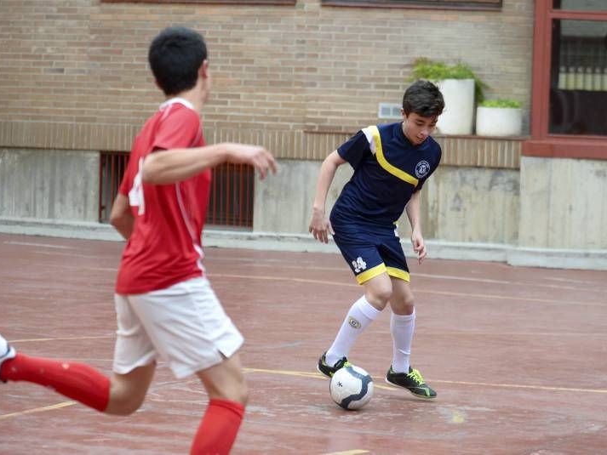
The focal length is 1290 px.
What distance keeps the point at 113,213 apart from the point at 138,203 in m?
0.35

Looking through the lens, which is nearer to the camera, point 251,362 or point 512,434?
point 512,434

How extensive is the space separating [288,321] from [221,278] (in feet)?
10.8

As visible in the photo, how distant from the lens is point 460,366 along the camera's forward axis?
938cm

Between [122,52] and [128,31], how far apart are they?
32 cm

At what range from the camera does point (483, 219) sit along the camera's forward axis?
693 inches

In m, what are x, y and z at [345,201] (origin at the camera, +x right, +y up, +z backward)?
(0.26, 0.17, -8.17)

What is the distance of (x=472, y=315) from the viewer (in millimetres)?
12285

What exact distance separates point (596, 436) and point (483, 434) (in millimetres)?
624

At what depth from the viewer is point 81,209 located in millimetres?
19087

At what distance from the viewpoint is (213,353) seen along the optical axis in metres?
4.84

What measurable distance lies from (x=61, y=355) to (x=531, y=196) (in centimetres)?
940

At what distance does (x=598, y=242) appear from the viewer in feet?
56.1

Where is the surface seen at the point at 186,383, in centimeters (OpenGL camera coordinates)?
(-74, -99, -812)

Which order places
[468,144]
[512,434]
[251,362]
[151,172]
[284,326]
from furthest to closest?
[468,144], [284,326], [251,362], [512,434], [151,172]

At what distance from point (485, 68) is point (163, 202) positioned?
44.5 feet

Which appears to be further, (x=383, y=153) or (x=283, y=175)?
(x=283, y=175)

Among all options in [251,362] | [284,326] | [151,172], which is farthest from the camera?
[284,326]

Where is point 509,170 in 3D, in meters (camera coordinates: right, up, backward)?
(2.80, 0.77, -17.50)

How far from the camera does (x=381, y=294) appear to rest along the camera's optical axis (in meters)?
7.75

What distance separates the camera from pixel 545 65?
17.2m

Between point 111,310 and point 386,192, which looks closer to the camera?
point 386,192

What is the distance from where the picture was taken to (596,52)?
1725 centimetres
